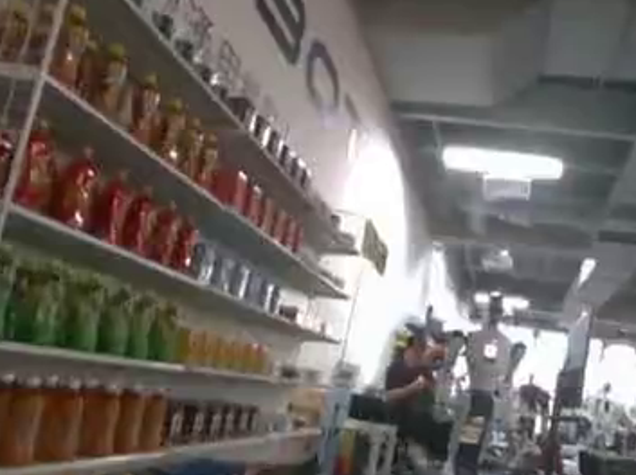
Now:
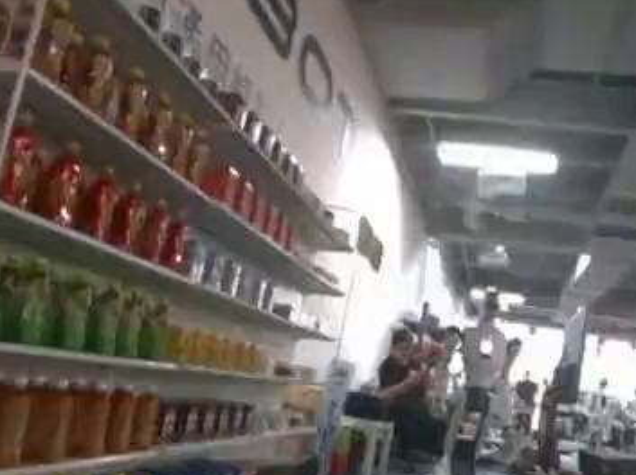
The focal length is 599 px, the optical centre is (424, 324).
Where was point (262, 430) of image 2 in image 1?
[267, 432]
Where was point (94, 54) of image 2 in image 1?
[109, 61]
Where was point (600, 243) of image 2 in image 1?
[605, 248]
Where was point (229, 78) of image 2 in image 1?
[239, 83]
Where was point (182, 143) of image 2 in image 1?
[193, 147]
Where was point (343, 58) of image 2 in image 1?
[350, 63]
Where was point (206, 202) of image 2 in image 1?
[215, 205]
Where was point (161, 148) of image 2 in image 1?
[172, 153]
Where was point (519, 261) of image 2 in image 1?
[523, 266]
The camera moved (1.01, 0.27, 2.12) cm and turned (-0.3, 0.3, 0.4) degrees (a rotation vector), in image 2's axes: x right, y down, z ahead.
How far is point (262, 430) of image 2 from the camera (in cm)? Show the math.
Match in image 1: (267, 432)
Lens distortion: small
Without the rotation = (267, 432) rotated by (0.3, -0.3, -0.4) degrees = (265, 430)
Parallax in x = 265 - 262 = 3 px, too small to triangulate
Depth by eye ≈ 350.3 cm
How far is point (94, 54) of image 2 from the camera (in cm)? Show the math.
Match in image 1: (109, 61)
Lens distortion: small
Without the rotation = (109, 61) rotated by (0.3, -0.3, -0.4) degrees = (102, 59)
Parallax in x = 102 - 94 = 8 px, too small to triangulate
Depth by eye ≈ 158.2 cm
